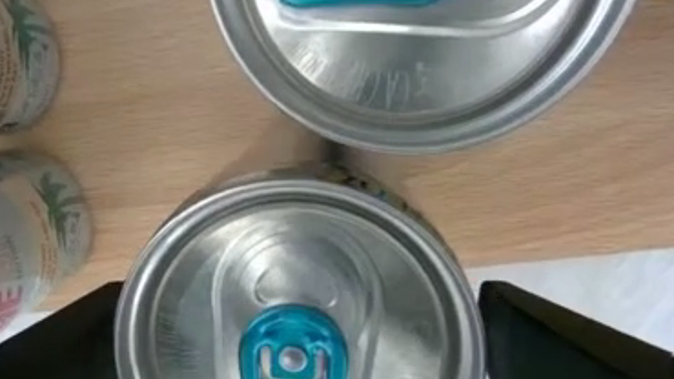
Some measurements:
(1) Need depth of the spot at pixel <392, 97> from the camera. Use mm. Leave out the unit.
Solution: 77
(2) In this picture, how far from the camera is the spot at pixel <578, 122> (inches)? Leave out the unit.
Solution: 8.2
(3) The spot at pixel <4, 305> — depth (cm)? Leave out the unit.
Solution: 14.8
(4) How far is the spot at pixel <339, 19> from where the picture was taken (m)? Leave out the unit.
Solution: 0.075
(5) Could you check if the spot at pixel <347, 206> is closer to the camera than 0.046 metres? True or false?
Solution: False
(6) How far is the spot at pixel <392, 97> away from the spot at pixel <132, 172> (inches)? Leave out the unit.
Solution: 6.1
